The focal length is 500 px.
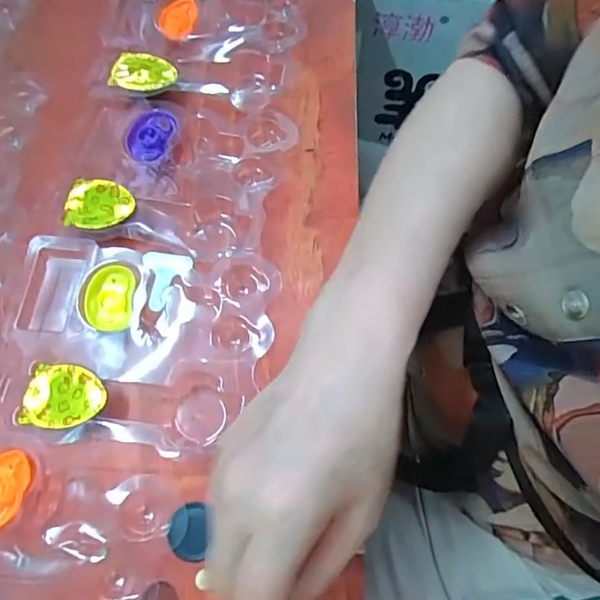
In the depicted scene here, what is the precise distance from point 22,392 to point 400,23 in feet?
1.704

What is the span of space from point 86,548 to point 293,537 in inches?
6.46

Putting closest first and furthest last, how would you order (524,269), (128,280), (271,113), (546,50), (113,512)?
1. (524,269)
2. (546,50)
3. (113,512)
4. (128,280)
5. (271,113)

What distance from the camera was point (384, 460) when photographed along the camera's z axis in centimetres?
21.9

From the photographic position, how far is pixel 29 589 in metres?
0.285

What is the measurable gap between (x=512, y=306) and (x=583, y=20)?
0.461 ft

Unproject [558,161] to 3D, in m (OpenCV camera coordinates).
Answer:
(0.122, -0.065, 0.234)

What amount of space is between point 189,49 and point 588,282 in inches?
14.91

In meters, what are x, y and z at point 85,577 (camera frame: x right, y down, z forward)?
(-0.124, 0.161, 0.289)

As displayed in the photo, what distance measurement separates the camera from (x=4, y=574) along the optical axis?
0.285 m

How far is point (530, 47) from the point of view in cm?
26.8

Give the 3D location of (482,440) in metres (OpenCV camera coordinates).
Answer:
(0.123, 0.096, 0.338)

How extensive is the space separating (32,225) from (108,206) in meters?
0.056

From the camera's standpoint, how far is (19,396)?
31.4 cm

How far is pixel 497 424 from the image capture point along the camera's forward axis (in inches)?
12.85

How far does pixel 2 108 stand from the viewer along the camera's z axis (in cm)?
39.1

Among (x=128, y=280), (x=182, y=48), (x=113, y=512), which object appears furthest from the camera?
(x=182, y=48)

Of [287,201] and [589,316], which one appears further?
[287,201]

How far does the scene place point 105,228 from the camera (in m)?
0.355

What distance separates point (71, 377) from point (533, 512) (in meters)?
0.314

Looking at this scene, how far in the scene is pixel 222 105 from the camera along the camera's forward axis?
40.4cm

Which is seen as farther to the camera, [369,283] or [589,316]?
[369,283]

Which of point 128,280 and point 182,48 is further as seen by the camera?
point 182,48
